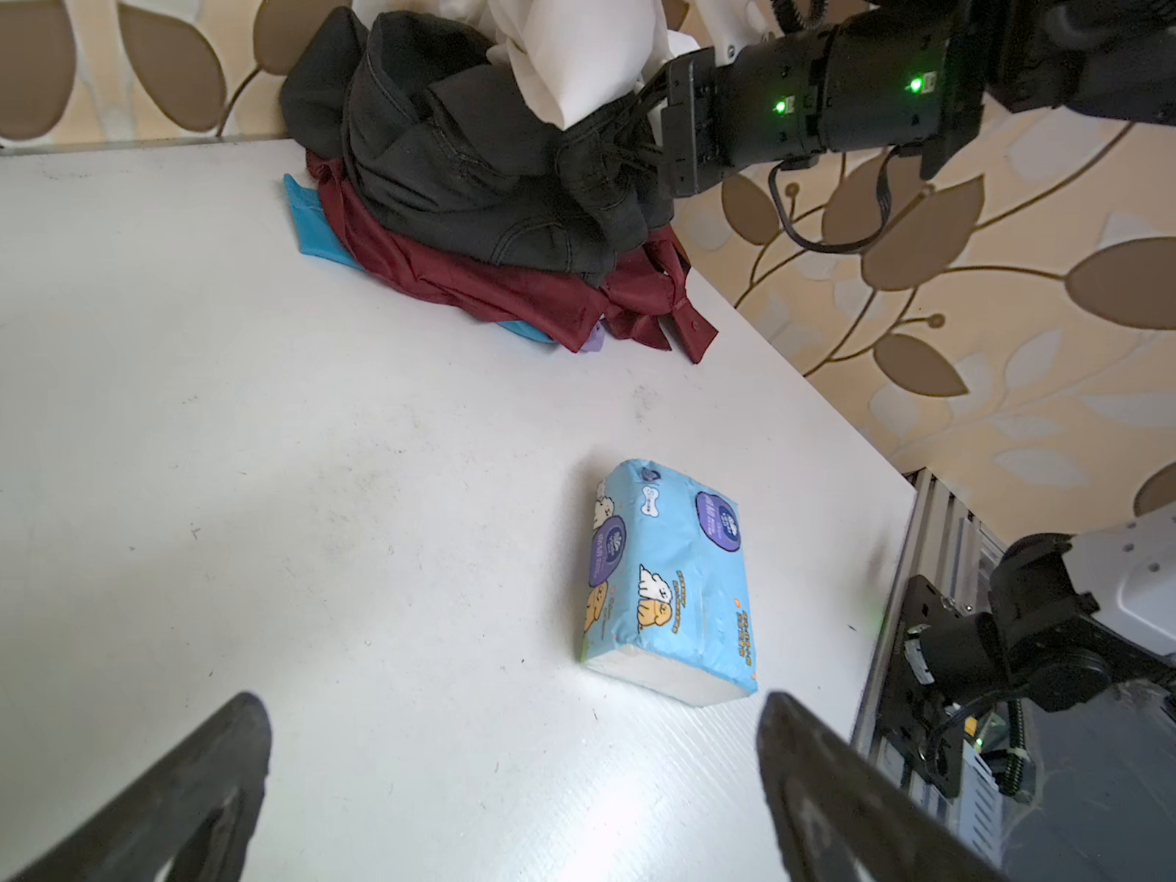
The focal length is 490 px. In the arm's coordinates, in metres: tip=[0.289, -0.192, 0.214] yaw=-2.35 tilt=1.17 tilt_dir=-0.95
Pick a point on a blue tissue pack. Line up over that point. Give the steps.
Blue tissue pack: at (667, 601)
Where the gripper would land: (359, 808)
Error right in the image ~ 0.158 m
Error up in the image ~ 0.095 m
Image right, in the arm's axes = (cos(yaw), sin(yaw)) = (cos(-2.35), sin(-2.35)) = (-0.703, -0.711)
Image up, in the arm's axes = (-sin(yaw), cos(yaw)) = (0.711, -0.703)
Move = error right * image right + error up * image up = 0.158 * (-0.703, -0.711) + 0.095 * (0.711, -0.703) = (-0.044, -0.179) m
Goal = tip + move = (0.289, -0.192) + (-0.044, -0.179) = (0.245, -0.371) m
Distance to move = sqrt((-0.044)**2 + (-0.179)**2) = 0.184 m
Lined up before moving (within 0.02 m)? 0.184 >= 0.02, so no
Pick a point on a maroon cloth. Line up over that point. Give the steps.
Maroon cloth: at (553, 301)
Where the gripper would land: (359, 808)
Error right in the image ~ 0.109 m
Error up in the image ~ 0.376 m
Image right, in the arm's axes = (cos(yaw), sin(yaw)) = (cos(-2.35), sin(-2.35)) = (-0.703, -0.711)
Image up, in the arm's axes = (-sin(yaw), cos(yaw)) = (0.711, -0.703)
Move = error right * image right + error up * image up = 0.109 * (-0.703, -0.711) + 0.376 * (0.711, -0.703) = (0.191, -0.342) m
Goal = tip + move = (0.289, -0.192) + (0.191, -0.342) = (0.480, -0.534) m
Distance to move = sqrt(0.191**2 + (-0.342)**2) = 0.392 m
Lined up before moving (within 0.02 m)? 0.392 >= 0.02, so no
